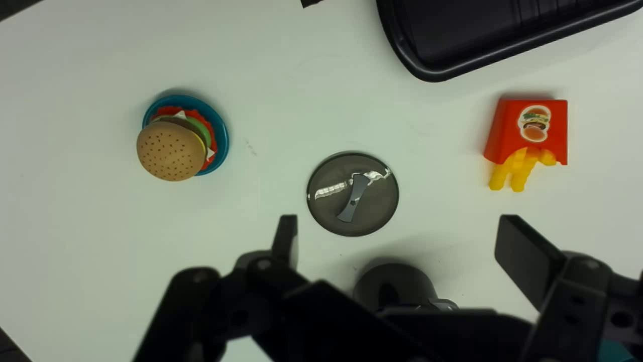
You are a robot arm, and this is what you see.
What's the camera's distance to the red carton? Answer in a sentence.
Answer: It's about 38.6 cm away.
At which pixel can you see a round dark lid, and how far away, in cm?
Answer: x=353, y=195, 44.3 cm
